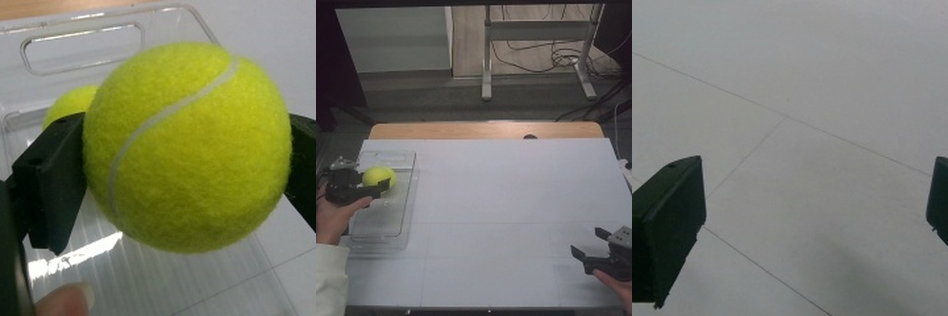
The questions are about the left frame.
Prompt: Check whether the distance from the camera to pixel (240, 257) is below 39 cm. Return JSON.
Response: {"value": true}

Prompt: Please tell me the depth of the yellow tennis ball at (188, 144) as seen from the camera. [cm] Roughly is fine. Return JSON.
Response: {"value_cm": 8}

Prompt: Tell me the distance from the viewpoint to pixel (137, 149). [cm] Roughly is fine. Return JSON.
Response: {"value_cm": 8}

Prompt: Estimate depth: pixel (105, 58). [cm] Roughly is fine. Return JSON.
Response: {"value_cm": 27}

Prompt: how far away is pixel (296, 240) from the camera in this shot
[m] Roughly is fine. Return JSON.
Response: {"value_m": 0.20}

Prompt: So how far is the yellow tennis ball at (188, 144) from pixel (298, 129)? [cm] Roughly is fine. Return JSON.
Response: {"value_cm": 4}

